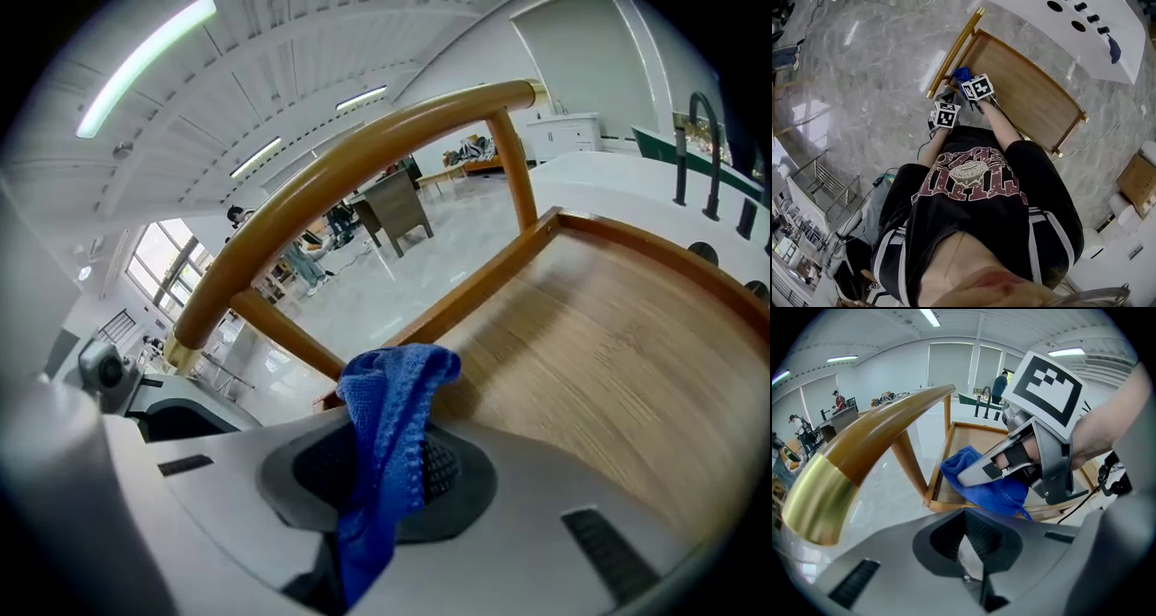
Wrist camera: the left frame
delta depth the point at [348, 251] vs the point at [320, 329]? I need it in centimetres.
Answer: 145
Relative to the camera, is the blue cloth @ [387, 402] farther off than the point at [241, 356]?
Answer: no
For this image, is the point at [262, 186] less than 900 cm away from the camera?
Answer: yes
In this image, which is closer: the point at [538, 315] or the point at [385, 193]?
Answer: point at [538, 315]
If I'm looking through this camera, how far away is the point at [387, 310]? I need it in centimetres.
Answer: 146
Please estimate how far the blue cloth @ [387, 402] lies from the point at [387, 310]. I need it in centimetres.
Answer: 139
